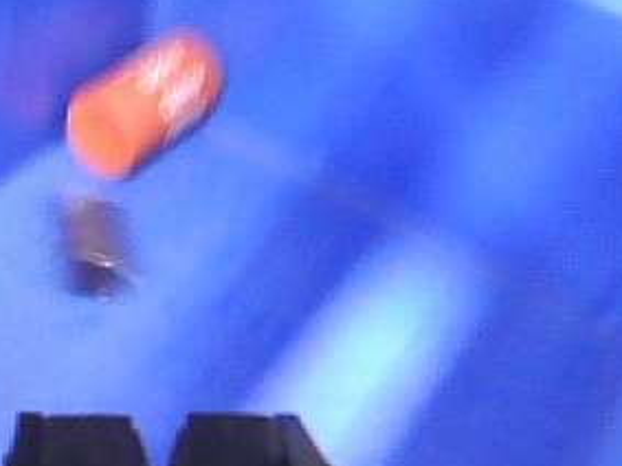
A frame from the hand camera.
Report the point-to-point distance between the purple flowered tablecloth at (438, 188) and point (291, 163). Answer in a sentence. This image doesn't seem to have a purple flowered tablecloth in it.
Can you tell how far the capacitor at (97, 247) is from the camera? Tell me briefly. Somewhere near 51.1 cm.
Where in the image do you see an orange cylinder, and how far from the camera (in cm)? (148, 104), 55.0 cm
